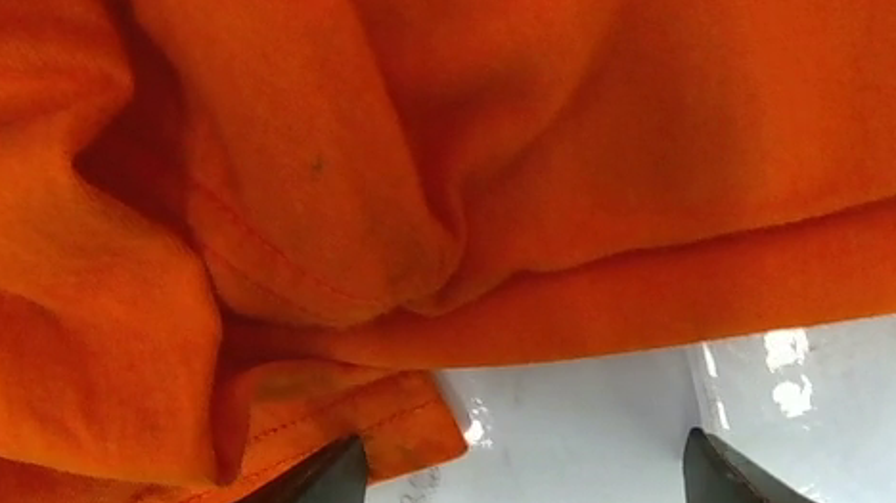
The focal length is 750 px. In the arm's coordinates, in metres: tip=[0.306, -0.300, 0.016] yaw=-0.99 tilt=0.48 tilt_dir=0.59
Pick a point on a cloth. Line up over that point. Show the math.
Cloth: at (257, 163)
Spot straight below the gripper: (521, 447)
Offset right in the image ≈ -0.031 m
Offset up in the image ≈ 0.062 m
Image right, in the arm's axes = (cos(yaw), sin(yaw)) = (cos(-0.99), sin(-0.99)) = (0.549, -0.836)
Image up, in the arm's axes = (-sin(yaw), cos(yaw)) = (0.836, 0.549)
Move = offset right * image right + offset up * image up = -0.031 * (0.549, -0.836) + 0.062 * (0.836, 0.549) = (0.035, 0.060) m
Goal = tip + move = (0.306, -0.300) + (0.035, 0.060) = (0.341, -0.240) m
Length of the move = sqrt(0.035^2 + 0.060^2) = 0.069 m
Lined up already (within 0.02 m)? 0.069 >= 0.02, so no
